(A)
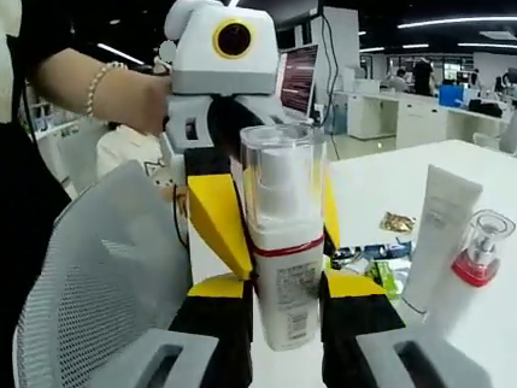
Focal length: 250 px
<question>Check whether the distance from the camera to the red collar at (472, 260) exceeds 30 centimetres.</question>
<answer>no</answer>
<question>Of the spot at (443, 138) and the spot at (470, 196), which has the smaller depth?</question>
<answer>the spot at (470, 196)</answer>
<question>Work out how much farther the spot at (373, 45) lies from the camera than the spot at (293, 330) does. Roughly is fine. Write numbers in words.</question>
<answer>four hundred forty-one centimetres</answer>
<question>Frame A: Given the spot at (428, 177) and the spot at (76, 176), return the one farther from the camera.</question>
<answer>the spot at (76, 176)</answer>
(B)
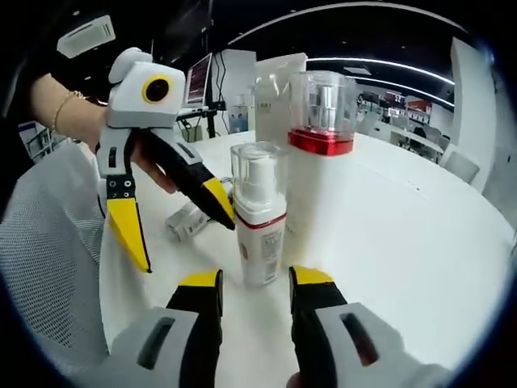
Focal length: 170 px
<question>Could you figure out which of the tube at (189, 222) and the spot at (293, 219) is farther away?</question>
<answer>the tube at (189, 222)</answer>
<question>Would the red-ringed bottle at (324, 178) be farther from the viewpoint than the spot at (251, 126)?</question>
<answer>no</answer>
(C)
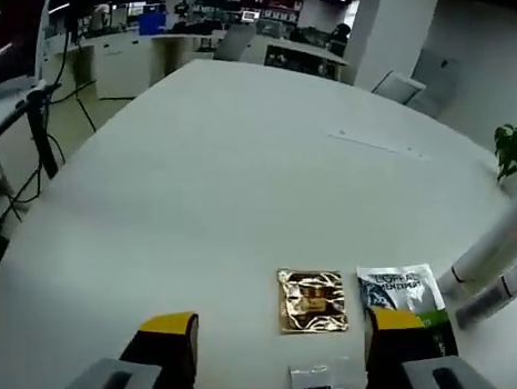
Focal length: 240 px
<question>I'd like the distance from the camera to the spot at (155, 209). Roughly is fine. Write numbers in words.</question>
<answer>twenty-five centimetres</answer>
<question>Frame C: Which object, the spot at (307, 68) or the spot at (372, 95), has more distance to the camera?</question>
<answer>the spot at (307, 68)</answer>
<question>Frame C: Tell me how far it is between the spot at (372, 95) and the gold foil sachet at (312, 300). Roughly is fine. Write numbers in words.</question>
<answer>ninety-nine centimetres</answer>
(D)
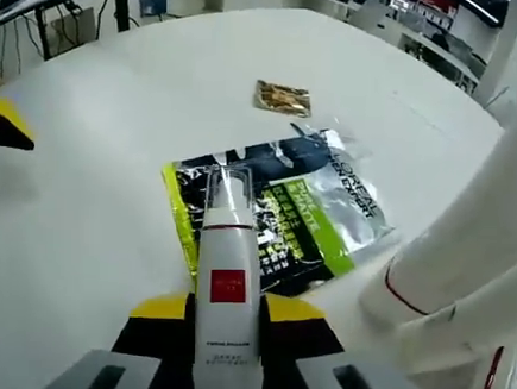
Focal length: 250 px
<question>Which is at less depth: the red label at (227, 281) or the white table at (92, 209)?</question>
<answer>the red label</answer>
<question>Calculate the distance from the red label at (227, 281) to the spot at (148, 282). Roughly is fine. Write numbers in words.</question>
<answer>five centimetres</answer>
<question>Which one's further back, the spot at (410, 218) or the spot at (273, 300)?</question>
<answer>the spot at (410, 218)</answer>
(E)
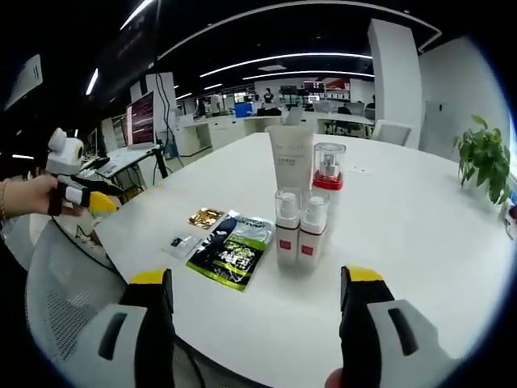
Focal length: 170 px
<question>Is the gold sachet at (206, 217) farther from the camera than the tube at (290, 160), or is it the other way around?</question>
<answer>the gold sachet</answer>
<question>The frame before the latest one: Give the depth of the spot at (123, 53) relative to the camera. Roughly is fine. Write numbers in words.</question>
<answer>thirty-one centimetres</answer>
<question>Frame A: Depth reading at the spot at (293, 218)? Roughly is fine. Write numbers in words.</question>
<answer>nine centimetres</answer>
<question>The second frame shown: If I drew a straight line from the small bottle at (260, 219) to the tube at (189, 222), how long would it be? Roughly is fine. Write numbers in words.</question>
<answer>thirteen centimetres</answer>
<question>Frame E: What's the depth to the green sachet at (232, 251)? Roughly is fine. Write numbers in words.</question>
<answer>twenty-seven centimetres</answer>
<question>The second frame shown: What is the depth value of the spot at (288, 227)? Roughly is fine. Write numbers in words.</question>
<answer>fourteen centimetres</answer>
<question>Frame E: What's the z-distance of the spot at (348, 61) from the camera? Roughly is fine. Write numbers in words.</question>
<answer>three hundred fifty-eight centimetres</answer>
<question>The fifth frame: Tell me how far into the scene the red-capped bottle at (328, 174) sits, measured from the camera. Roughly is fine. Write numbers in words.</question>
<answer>nineteen centimetres</answer>
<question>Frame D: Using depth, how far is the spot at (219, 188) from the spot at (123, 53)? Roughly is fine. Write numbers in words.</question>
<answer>thirty-three centimetres</answer>
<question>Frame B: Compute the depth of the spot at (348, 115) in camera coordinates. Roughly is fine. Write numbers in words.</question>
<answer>eight centimetres</answer>
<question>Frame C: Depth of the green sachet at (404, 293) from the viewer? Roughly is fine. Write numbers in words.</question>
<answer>twenty centimetres</answer>
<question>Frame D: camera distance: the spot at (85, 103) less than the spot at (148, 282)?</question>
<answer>no</answer>
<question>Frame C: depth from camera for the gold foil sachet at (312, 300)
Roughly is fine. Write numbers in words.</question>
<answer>twenty centimetres</answer>
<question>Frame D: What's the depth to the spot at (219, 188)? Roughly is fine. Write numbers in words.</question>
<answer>fifteen centimetres</answer>
